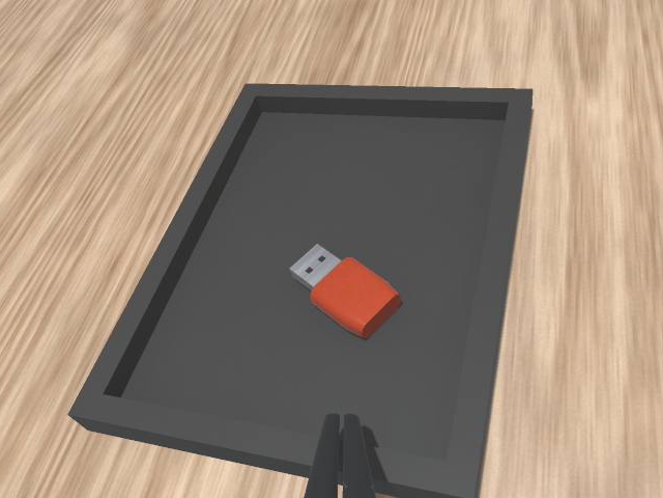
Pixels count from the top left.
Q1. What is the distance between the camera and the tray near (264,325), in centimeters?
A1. Estimated at 18.9 centimeters.

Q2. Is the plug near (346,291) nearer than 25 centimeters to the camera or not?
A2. yep

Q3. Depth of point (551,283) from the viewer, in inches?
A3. Its depth is about 7.1 inches.

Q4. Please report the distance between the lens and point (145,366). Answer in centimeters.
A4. Roughly 18.9 centimeters.

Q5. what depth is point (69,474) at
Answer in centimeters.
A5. Maybe 17.6 centimeters.

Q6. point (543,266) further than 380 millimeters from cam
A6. nope

